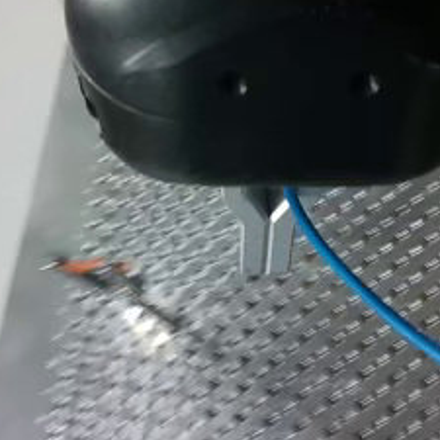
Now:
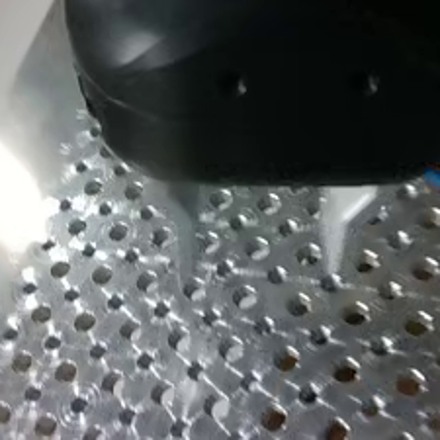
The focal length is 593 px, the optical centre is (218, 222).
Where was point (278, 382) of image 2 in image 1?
out of view
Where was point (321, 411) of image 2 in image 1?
out of view
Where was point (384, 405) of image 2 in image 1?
out of view
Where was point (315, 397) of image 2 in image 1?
out of view
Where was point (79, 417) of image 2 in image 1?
out of view
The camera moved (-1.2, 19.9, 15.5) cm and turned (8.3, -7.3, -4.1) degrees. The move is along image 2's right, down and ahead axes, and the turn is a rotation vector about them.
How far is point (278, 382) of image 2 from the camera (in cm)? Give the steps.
Match in image 1: out of view, so can't triangulate
Estimated depth ≈ 20.3 cm
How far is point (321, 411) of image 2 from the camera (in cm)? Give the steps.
Match in image 1: out of view, so can't triangulate
Estimated depth ≈ 19.6 cm
